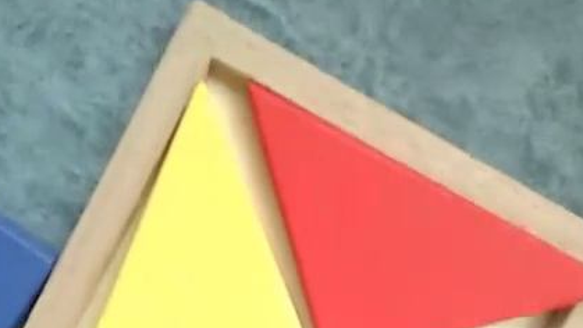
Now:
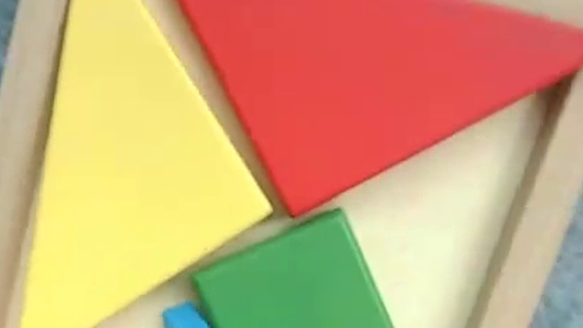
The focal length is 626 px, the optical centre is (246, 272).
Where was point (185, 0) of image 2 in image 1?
[272, 162]
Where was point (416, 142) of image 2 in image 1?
[442, 322]
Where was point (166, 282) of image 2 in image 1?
out of view
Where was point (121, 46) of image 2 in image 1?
[208, 188]
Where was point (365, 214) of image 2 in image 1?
out of view
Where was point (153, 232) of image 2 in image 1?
out of view
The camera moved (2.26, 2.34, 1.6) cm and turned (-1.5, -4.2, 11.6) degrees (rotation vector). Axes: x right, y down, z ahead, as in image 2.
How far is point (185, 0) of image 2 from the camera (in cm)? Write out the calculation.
Match in image 1: (272, 162)
Lens distortion: small
Corrected for the turn = (272, 162) rotated by (1.5, 4.2, -11.6) degrees = (294, 137)
Shift in y = 137 - 0 = 137 px
Pixels from centre = 137 - 272 = -135 px
Depth = (focal length × move down - pixels from centre × move ahead) / shift = (626 × 2.34 - (-135) × 1.6) / 137 = (1464.84 - (-216)) / 137 = 1680.84 / 137 = 12.3 cm
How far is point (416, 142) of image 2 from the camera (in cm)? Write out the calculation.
Match in image 1: (442, 322)
Lens distortion: small
Corrected for the turn = (442, 322) rotated by (1.5, 4.2, -11.6) degrees = (498, 261)
Shift in y = 261 - 142 = 119 px
Pixels from centre = 261 - 272 = -11 px
Depth = (focal length × move down - pixels from centre × move ahead) / shift = (626 × 2.34 - (-11) × 1.6) / 119 = (1464.84 - (-17.6)) / 119 = 1482.44 / 119 = 12.5 cm
